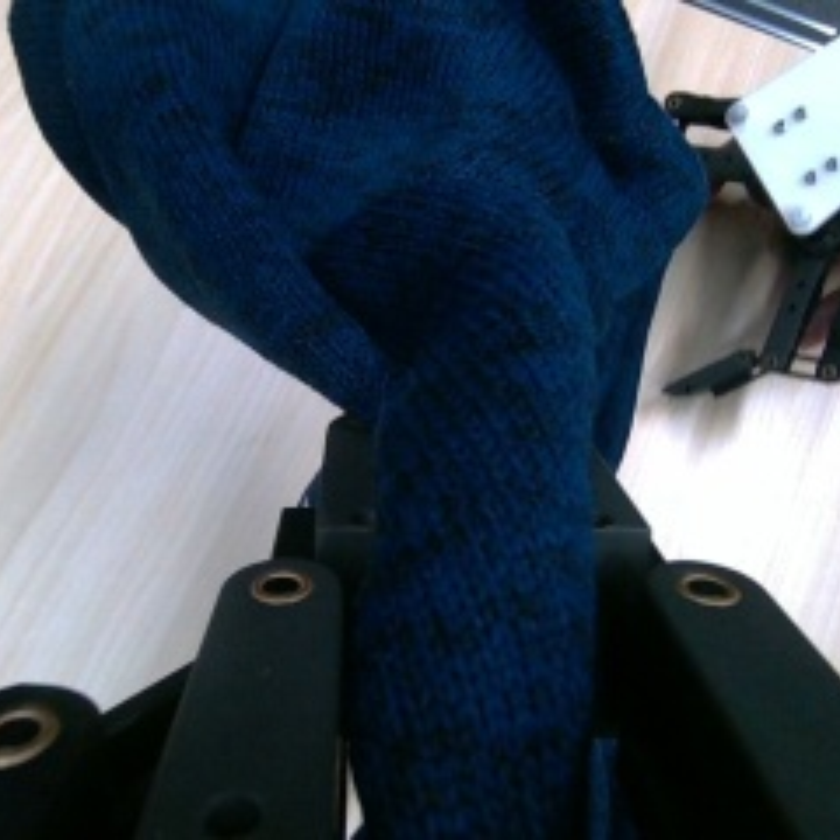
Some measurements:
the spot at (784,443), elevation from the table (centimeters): 0.0
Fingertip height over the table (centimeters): 23.1
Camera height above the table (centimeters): 34.2
